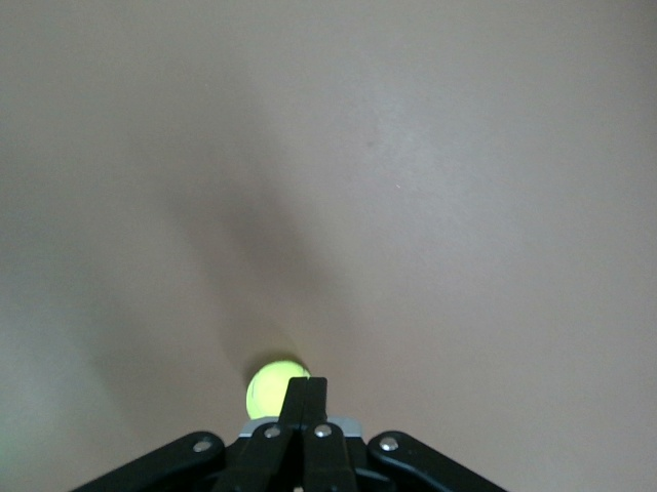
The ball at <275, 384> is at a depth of 36.2 centimetres.
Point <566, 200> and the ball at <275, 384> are 31.3 centimetres apart.
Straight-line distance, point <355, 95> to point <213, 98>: 12.6 centimetres.
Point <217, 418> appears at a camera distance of 41.2 centimetres.
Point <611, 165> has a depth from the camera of 35.1 centimetres.
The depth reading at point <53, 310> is 39.6 centimetres.
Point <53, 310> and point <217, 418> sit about 19.8 centimetres from each other.
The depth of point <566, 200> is 35.8 centimetres.
